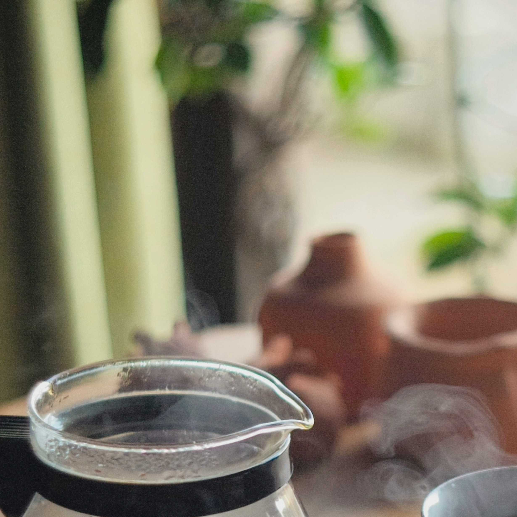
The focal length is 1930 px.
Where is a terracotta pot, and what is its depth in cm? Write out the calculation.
Position in the image: (334, 316)
Endpoints: (312, 243), (365, 401)
Span in the image = sqrt((365 - 312)^2 + (401 - 243)^2) = 167 px
Physical span: about 8.2 cm
Depth = focal length * physical span / span in the image = 1930 * 8.2 / 167 = 94.8 cm
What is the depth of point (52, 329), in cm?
128.3
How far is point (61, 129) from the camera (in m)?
1.236
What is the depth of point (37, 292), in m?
1.270
